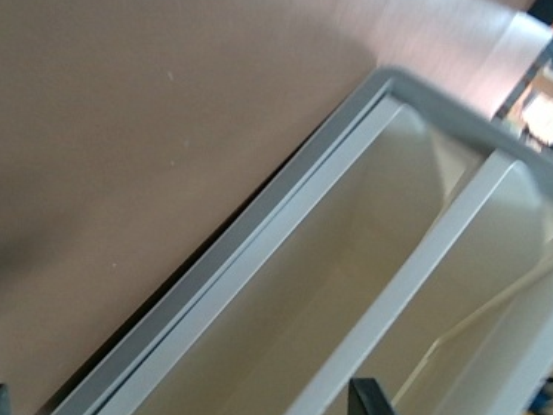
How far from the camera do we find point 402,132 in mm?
333

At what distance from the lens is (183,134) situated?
203mm

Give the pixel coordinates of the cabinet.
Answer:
[363,303]

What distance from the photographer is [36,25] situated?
11.8cm

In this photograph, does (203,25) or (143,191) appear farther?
(143,191)

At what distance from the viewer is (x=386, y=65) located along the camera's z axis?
333 millimetres

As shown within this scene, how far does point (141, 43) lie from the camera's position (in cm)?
15.1

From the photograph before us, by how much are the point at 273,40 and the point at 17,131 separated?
0.11m

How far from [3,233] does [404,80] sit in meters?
0.24

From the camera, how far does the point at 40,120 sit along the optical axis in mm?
139

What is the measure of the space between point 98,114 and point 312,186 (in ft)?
0.55

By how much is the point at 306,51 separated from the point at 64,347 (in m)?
0.16

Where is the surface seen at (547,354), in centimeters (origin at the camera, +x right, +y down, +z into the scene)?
(11.9, 6.5, 26.9)

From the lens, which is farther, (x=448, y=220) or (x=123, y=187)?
(x=448, y=220)

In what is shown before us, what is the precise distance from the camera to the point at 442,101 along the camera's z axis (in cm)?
31.8

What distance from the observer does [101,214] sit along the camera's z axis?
0.635 ft

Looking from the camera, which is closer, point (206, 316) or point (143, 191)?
point (143, 191)

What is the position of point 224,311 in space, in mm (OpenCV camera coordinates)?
(-26, 52, 290)
